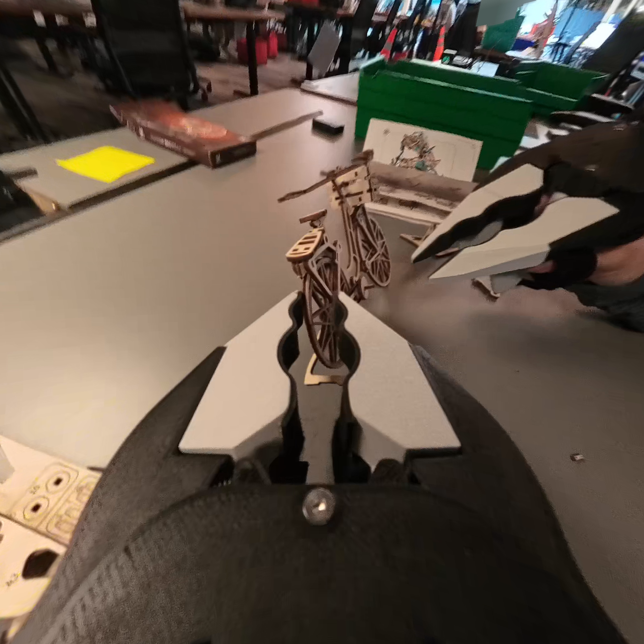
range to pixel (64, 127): 2058 millimeters
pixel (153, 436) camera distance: 66 millimeters
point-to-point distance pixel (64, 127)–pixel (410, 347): 3169 millimeters
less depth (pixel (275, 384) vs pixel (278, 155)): pixel (275, 384)
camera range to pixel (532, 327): 247 millimeters
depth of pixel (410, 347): 95 millimeters
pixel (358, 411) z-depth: 73 millimeters
